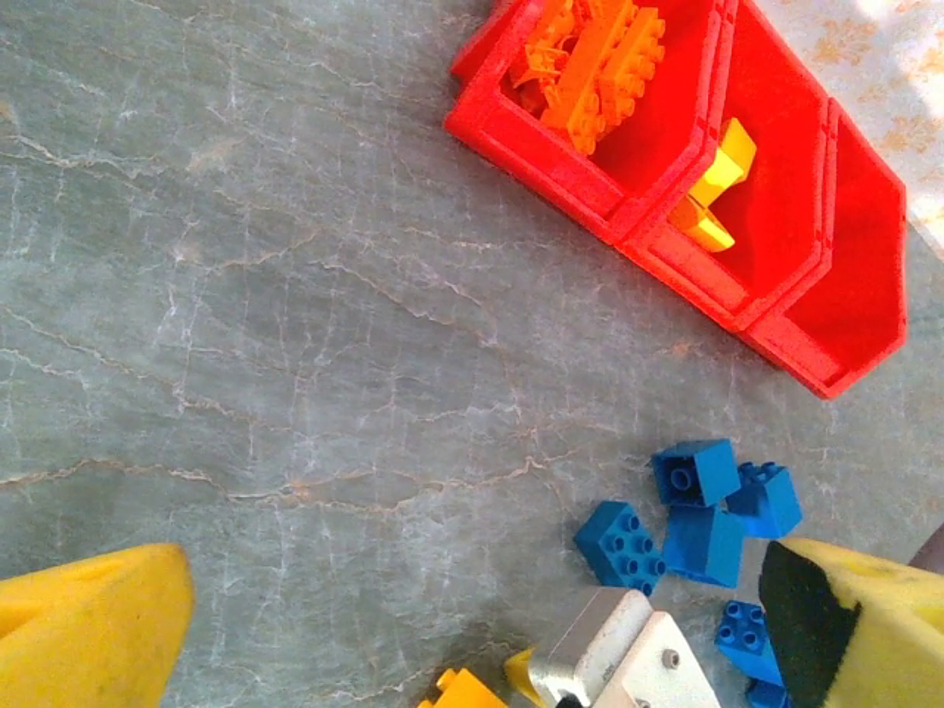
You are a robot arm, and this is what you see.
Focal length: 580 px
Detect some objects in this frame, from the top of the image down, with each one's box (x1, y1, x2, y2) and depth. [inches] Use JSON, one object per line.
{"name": "red plastic bin", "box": [445, 0, 906, 397], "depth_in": 14.3}
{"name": "orange toy brick", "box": [541, 0, 637, 155], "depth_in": 12.2}
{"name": "orange toy brick", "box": [599, 7, 665, 128], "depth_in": 12.4}
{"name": "yellow toy brick", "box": [689, 118, 757, 208], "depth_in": 16.0}
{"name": "yellow toy brick", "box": [670, 195, 735, 252], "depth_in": 14.0}
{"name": "blue toy brick", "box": [652, 440, 740, 507], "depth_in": 13.5}
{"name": "blue toy brick", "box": [727, 462, 802, 540], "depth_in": 14.7}
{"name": "blue toy brick", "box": [574, 502, 667, 596], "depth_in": 11.9}
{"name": "blue toy brick", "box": [662, 506, 745, 589], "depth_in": 13.2}
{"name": "blue toy brick", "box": [715, 600, 783, 687], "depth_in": 14.0}

